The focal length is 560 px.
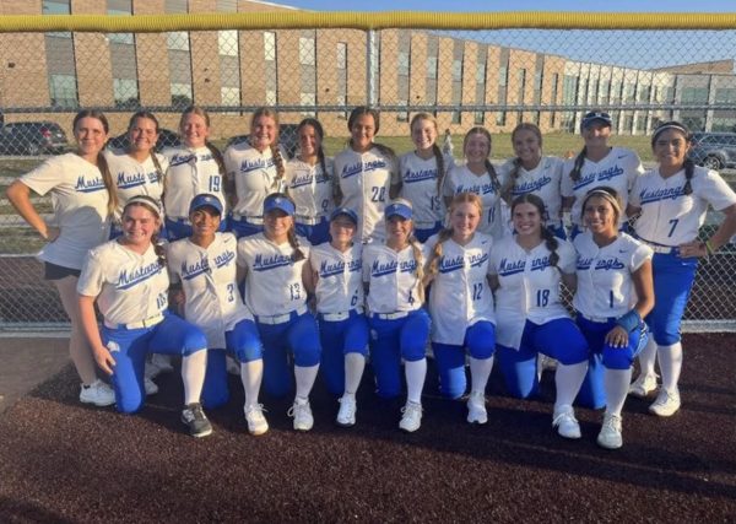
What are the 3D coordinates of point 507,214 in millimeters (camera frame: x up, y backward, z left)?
(376, -4398, -1095)

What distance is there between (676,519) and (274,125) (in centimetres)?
351

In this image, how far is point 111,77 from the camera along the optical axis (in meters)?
22.3

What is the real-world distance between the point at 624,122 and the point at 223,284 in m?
8.99

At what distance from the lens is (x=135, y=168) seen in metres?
3.95

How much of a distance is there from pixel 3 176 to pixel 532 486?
570 inches

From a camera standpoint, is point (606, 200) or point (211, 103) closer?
point (606, 200)

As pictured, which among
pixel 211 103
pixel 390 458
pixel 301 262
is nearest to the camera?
pixel 390 458

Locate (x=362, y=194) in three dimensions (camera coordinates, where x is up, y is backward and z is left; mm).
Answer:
(510, -4227, 42)

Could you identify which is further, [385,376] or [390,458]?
[385,376]

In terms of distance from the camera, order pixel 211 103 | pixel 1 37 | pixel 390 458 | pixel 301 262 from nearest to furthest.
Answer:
pixel 390 458 < pixel 301 262 < pixel 1 37 < pixel 211 103

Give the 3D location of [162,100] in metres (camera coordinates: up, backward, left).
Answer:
(6.09, -21.02, 7.72)

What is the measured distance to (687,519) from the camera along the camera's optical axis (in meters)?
2.77

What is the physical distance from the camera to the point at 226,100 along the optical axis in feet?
75.9

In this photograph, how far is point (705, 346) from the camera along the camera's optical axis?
16.0 feet

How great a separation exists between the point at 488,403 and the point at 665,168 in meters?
2.01

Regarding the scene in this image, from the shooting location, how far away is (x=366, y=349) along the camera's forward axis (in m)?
3.80

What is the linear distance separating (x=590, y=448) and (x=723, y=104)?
10.0 feet

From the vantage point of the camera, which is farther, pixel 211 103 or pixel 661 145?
pixel 211 103

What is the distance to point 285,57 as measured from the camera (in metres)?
20.7

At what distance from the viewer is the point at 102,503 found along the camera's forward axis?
113 inches

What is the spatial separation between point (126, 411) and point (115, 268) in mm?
1010

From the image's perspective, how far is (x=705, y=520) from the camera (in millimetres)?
2756
